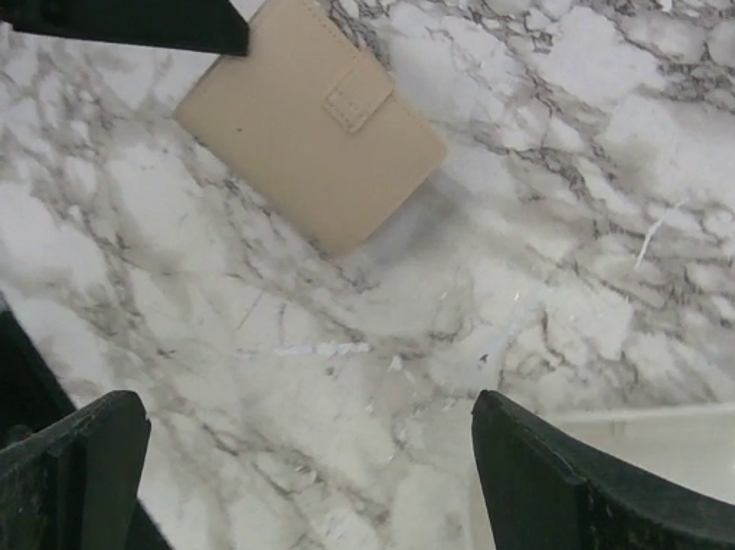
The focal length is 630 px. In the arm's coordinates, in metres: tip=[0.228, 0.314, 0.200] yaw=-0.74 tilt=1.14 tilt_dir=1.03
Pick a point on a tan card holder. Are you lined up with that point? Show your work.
Tan card holder: pixel (296, 111)
Where the gripper would land if lowered vertically: (468, 435)
Error right in the image ≈ -0.043 m
Error up in the image ≈ 0.133 m
Image right, in the arm's axes = (cos(yaw), sin(yaw)) = (cos(-0.74), sin(-0.74)) = (0.738, -0.674)
Image up, in the arm's axes = (-sin(yaw), cos(yaw)) = (0.674, 0.738)
Move = error right * image right + error up * image up = -0.043 * (0.738, -0.674) + 0.133 * (0.674, 0.738) = (0.058, 0.127) m
New position = tip + move = (0.228, 0.314) + (0.058, 0.127) = (0.286, 0.441) m
Length of the move = sqrt(0.058^2 + 0.127^2) = 0.140 m
Lined up (within 0.02 m)? 0.140 >= 0.02, so no
